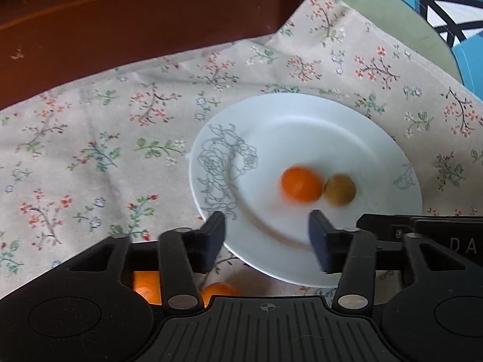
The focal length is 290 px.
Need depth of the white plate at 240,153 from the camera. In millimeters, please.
About 252 millimeters.

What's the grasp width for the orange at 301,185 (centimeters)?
The orange at 301,185: about 3.3 centimeters.

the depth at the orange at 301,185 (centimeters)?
I'd say 21.9 centimeters.

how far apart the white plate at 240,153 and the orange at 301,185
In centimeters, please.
6.4 centimeters or so.

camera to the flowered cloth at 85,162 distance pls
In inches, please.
The flowered cloth at 85,162 sits about 8.6 inches away.

